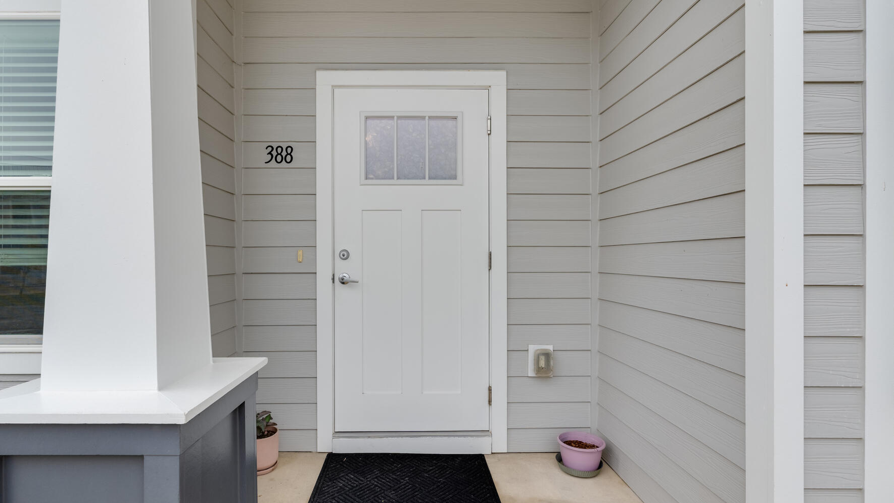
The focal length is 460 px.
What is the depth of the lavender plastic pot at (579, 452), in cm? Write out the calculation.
Endpoints: (558, 443), (605, 443)
Actual size ≈ 21.7 cm
Size in pixels = 605 - 558 = 47 px
Depth = focal length * actual size / size in pixels = 460 * 21.7 / 47 = 212.4 cm
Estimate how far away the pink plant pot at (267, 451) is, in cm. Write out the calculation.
Endpoints: (268, 427), (266, 474)
Actual size ≈ 22.1 cm
Size in pixels = sqrt((268 - 266)^2 + (474 - 427)^2) = 47 px
Depth = focal length * actual size / size in pixels = 460 * 22.1 / 47 = 216.3 cm
